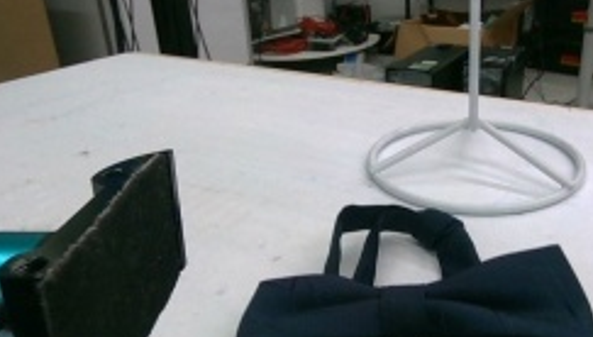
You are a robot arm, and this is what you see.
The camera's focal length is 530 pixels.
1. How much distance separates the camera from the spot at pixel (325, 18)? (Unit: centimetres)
310.2 centimetres
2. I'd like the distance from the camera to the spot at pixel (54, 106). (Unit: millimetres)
545 millimetres
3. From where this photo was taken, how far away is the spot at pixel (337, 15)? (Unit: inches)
127.2 inches
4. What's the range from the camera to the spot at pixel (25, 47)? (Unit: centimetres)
196.5 centimetres
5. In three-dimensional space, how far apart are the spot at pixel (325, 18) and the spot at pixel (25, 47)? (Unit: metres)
1.668 metres
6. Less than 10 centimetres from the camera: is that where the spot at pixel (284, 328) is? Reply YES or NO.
NO
